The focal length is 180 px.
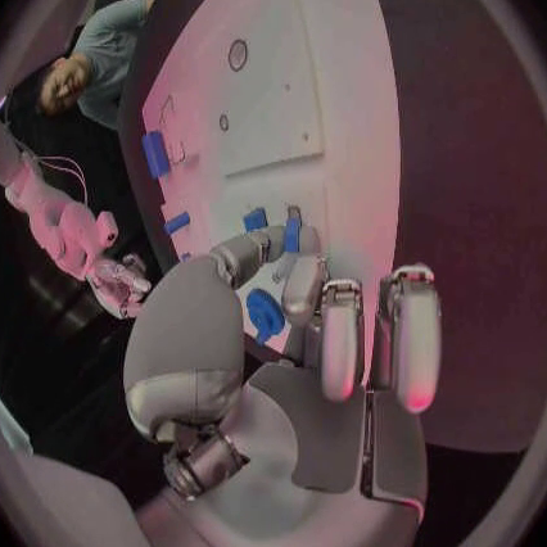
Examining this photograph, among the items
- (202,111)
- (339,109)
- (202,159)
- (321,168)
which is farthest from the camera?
(202,159)

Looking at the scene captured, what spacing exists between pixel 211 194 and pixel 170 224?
73 mm

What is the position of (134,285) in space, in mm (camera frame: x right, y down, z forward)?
(-251, 20, 257)

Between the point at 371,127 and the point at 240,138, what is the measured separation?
0.338 feet

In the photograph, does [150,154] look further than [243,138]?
Yes

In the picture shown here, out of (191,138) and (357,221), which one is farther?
(191,138)

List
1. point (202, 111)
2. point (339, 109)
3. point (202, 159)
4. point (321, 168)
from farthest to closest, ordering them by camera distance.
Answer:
point (202, 159) > point (202, 111) > point (321, 168) > point (339, 109)

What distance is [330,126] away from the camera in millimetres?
95

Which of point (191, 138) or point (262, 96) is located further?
point (191, 138)

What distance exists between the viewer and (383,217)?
10.2 cm

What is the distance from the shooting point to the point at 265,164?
0.135m

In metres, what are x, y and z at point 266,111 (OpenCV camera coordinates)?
(-0.005, -0.097, 0.108)

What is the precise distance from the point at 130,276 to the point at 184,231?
0.129m

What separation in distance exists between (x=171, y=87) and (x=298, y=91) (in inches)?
7.23

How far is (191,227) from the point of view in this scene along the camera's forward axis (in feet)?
0.787

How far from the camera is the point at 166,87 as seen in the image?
15.5cm

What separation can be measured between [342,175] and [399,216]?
45 millimetres

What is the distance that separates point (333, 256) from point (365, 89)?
3.93 inches

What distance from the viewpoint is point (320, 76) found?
0.082m

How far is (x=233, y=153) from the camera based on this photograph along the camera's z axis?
0.142 metres

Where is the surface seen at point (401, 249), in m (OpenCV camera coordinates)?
(0.090, -0.013, 0.103)

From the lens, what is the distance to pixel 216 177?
17.2 cm

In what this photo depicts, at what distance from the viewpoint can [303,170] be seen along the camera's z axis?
120mm
